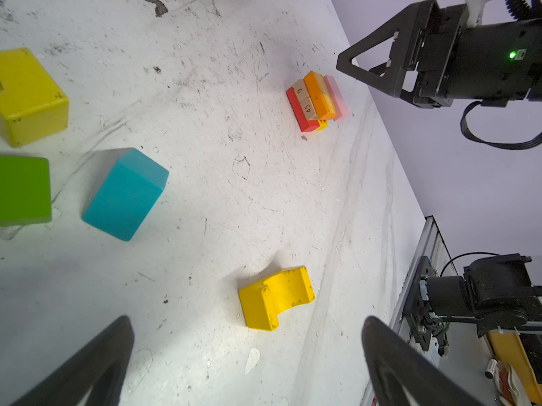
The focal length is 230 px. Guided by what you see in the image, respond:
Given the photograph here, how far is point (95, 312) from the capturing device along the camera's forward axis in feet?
0.39

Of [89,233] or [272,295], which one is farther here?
[272,295]

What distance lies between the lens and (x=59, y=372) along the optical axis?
0.06m

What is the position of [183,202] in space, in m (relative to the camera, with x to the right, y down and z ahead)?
(-0.069, -0.001, 0.174)

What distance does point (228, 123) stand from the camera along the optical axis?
0.23 meters

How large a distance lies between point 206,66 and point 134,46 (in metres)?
0.07

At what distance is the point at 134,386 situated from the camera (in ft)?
0.41

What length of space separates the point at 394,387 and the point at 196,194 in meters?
0.16

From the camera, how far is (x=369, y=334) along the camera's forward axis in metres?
0.10

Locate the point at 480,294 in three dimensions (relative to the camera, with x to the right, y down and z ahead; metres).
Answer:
(0.308, 0.126, 0.372)

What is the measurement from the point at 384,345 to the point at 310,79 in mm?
293

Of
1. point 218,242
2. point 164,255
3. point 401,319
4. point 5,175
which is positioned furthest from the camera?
point 401,319

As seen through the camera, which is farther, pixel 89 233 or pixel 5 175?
pixel 89 233

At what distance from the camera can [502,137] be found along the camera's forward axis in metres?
0.58

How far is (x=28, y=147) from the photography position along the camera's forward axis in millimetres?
116

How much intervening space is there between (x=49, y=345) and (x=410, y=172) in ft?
2.58

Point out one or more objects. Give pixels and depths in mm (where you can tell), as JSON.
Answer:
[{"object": "arch", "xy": [277, 297]}, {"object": "tower", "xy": [316, 102], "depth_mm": 301}]

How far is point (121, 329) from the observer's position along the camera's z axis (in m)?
0.08
